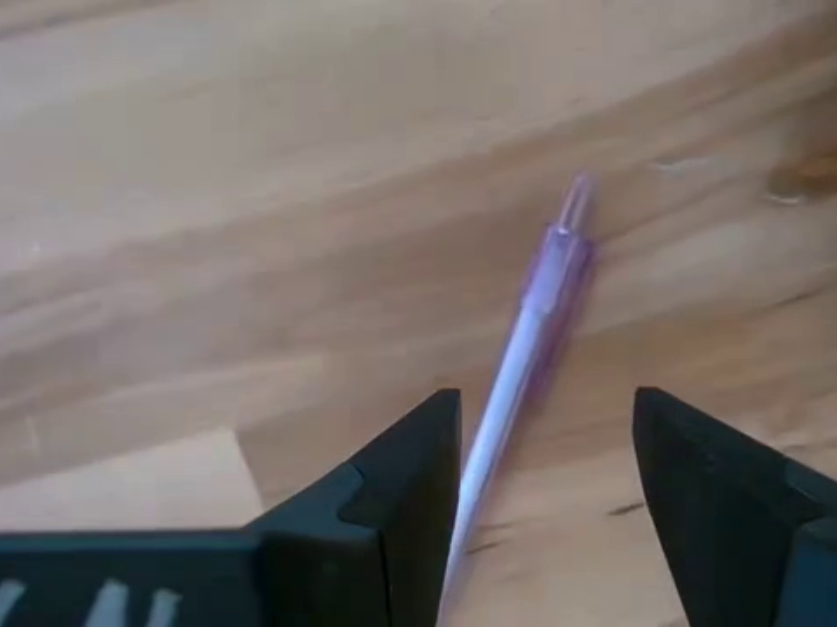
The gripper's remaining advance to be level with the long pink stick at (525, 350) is 3.5 centimetres.
